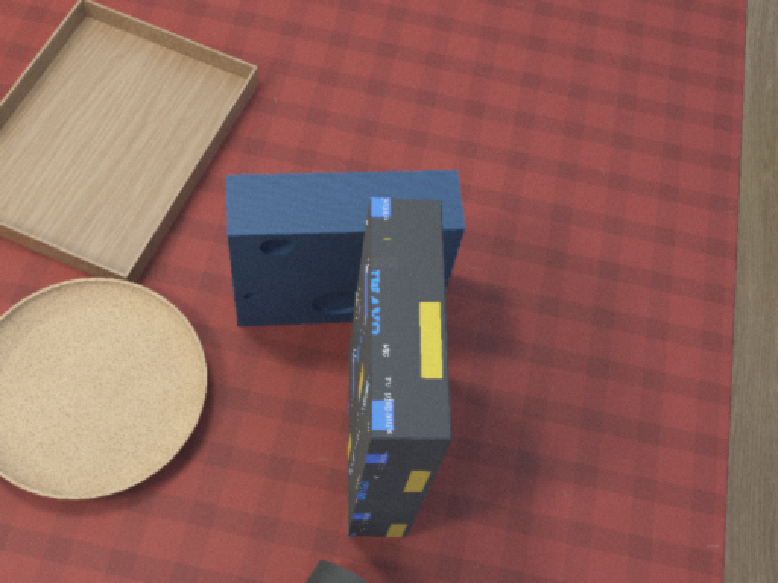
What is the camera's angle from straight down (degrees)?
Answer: 27
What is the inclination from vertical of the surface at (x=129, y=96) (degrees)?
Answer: 90
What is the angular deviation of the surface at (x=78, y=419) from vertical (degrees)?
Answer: 90
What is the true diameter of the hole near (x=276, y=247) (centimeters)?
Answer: 2
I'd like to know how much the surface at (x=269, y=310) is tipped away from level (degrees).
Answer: 90
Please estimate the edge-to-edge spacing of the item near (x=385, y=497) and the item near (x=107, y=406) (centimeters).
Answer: 9
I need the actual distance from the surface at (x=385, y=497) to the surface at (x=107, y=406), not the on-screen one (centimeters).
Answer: 20
